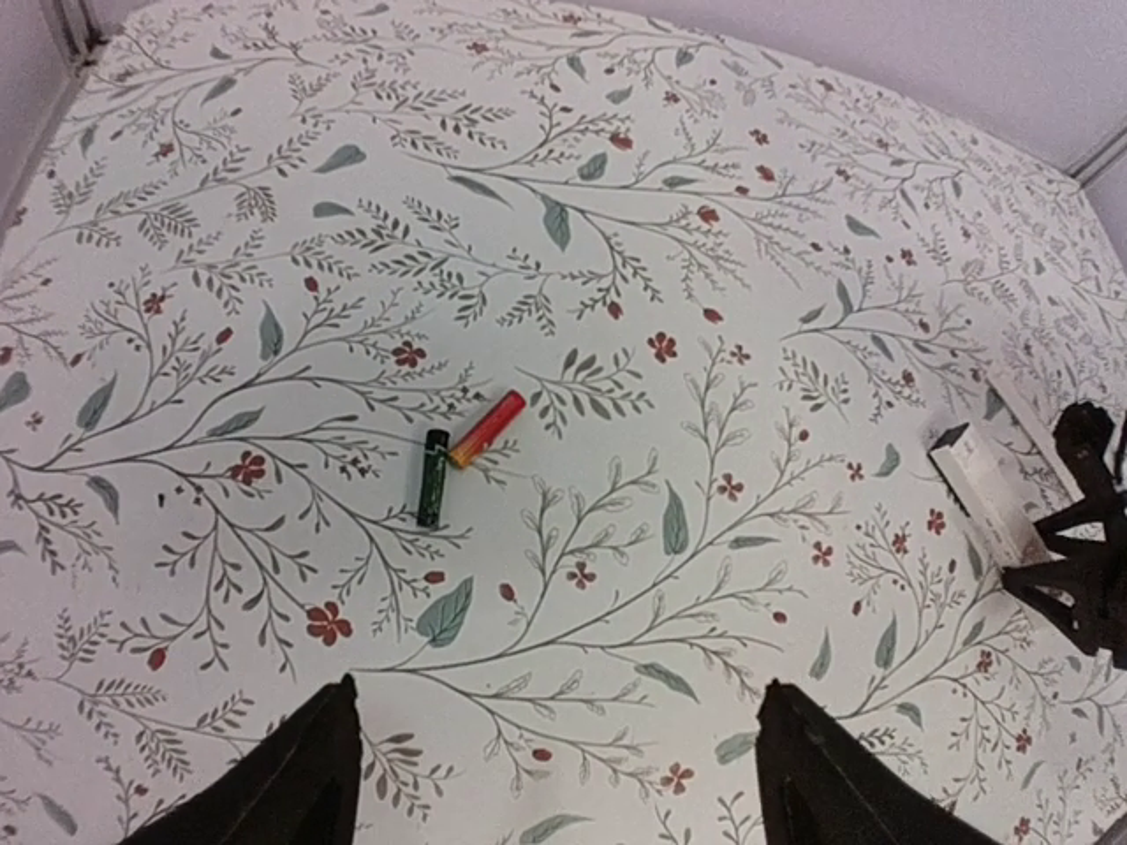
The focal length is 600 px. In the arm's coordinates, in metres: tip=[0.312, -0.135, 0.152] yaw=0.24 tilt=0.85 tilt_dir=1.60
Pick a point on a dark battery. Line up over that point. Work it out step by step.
Dark battery: pixel (428, 514)
Where the gripper would land: (476, 673)
Error right in the image ≈ -0.021 m
Error up in the image ≈ 0.065 m
Image right, in the arm's axes = (cos(yaw), sin(yaw)) = (cos(0.24), sin(0.24)) = (0.971, 0.238)
Image up, in the arm's axes = (-sin(yaw), cos(yaw)) = (-0.238, 0.971)
Move = error right * image right + error up * image up = -0.021 * (0.971, 0.238) + 0.065 * (-0.238, 0.971) = (-0.036, 0.058) m
Target = tip + move = (0.312, -0.135) + (-0.036, 0.058) = (0.276, -0.077) m
Distance to move = sqrt((-0.036)^2 + 0.058^2) = 0.068 m
Lined up before moving (within 0.02 m)? 0.068 >= 0.02, so no
